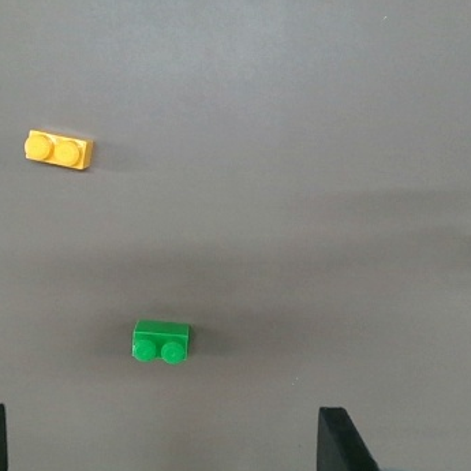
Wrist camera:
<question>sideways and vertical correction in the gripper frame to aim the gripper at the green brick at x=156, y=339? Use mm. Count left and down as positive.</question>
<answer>38, 111</answer>
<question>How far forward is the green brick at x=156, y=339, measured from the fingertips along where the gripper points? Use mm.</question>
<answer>424</answer>
